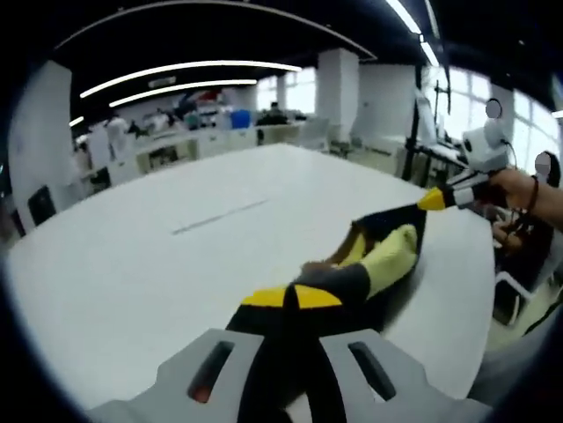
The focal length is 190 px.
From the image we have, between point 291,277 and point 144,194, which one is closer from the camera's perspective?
point 291,277

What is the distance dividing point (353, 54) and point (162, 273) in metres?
5.182

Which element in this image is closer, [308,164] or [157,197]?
[157,197]

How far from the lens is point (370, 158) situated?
3.804 metres

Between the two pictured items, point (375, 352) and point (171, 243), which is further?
point (171, 243)

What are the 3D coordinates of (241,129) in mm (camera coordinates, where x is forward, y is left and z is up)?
(2207, 606, 977)

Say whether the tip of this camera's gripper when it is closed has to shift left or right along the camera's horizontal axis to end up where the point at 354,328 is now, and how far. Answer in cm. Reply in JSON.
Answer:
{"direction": "right", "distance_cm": 3.0}

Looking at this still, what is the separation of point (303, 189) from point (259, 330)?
48.8 cm

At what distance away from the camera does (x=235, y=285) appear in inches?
9.80

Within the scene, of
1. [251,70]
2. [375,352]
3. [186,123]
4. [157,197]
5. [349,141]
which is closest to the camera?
[375,352]

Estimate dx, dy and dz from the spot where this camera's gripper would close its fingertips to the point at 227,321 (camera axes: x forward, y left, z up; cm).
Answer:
(7.1, 7.5, -9.5)

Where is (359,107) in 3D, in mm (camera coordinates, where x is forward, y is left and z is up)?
(4201, -1868, 2622)

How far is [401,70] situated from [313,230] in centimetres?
494.5

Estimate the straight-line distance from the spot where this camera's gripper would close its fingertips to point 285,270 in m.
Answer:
0.160

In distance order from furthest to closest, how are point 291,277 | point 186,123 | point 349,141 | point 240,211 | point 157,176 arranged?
point 186,123 → point 349,141 → point 157,176 → point 240,211 → point 291,277

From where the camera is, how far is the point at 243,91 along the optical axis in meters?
5.378

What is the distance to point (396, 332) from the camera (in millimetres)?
167

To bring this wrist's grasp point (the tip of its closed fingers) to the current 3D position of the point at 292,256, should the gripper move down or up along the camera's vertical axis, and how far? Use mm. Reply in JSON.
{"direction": "down", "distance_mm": 34}

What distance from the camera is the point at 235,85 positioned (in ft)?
16.930

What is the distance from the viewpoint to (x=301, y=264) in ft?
0.943

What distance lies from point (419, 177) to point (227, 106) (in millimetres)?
5765

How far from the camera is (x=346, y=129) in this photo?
384.9 cm

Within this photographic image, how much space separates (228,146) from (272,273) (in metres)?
2.197

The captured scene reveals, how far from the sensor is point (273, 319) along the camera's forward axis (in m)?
0.074

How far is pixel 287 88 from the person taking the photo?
505.1cm

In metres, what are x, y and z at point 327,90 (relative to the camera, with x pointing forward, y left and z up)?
(3.757, -0.923, 2.745)

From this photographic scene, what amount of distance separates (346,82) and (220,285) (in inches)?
179.99
